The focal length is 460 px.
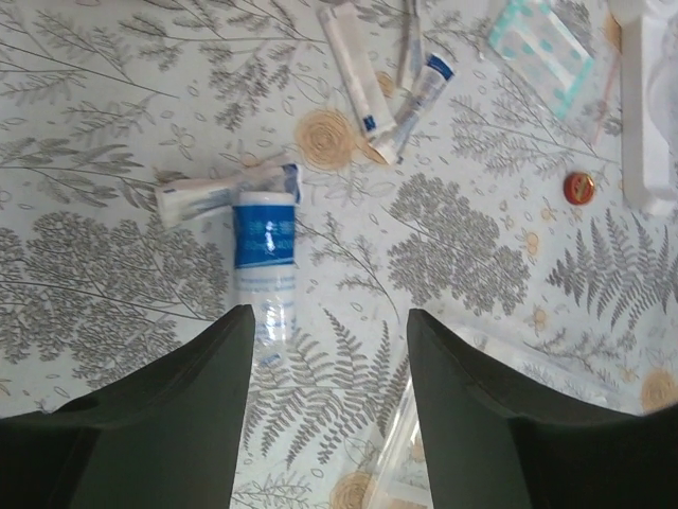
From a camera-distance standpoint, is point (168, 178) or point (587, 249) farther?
point (587, 249)

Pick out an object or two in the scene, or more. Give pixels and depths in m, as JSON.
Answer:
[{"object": "blue label", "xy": [265, 249], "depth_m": 0.246}, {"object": "teal plaster packet", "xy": [540, 44], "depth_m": 0.356}, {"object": "orange cap", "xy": [580, 188], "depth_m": 0.360}]

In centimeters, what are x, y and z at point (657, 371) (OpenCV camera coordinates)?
(28.3, 10.4, 39.9)

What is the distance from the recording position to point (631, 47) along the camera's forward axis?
377 millimetres

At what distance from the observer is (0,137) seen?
0.23 metres

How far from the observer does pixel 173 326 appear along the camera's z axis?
262mm

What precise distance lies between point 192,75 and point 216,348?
0.700 feet

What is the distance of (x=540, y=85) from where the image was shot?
0.35 m

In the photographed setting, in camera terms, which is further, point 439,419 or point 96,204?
point 96,204

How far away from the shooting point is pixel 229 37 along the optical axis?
27.4 centimetres

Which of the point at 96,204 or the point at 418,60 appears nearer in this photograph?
the point at 96,204

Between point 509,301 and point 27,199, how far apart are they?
31.8 centimetres

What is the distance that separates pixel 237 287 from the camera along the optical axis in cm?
25.3

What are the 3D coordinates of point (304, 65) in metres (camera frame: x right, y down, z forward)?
(-0.022, -0.120, 0.290)

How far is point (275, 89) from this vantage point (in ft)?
0.93

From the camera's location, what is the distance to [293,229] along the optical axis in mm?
259

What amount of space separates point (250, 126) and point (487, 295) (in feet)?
0.67

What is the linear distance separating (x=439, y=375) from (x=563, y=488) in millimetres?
50
